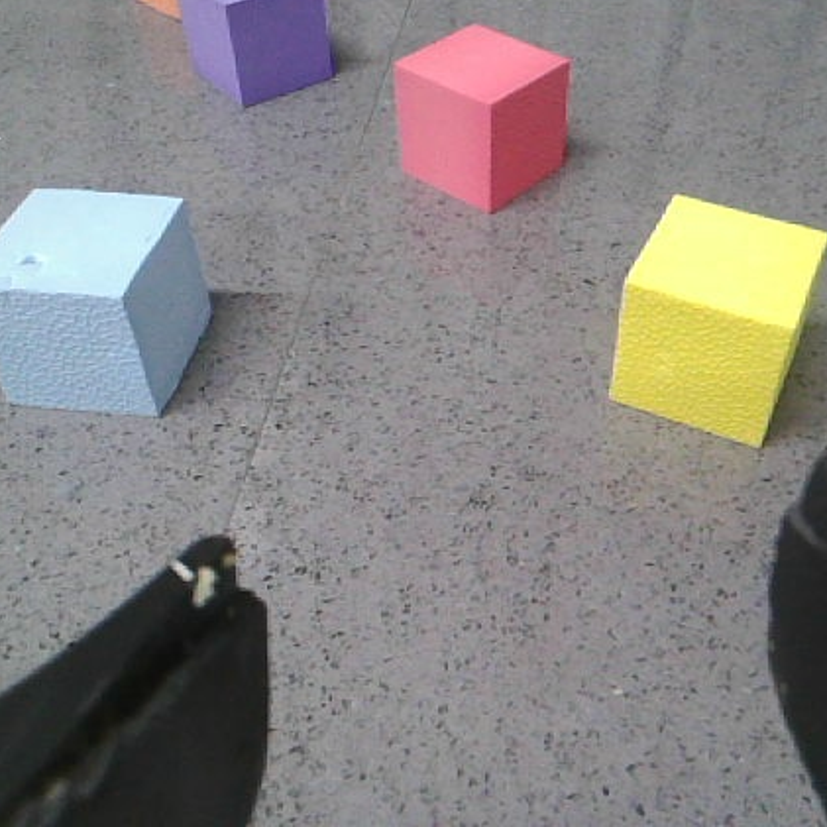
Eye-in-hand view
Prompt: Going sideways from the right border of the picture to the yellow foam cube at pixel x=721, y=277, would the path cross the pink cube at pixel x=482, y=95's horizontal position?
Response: No

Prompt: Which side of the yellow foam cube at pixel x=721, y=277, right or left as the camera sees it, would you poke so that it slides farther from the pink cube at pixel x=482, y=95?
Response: Left

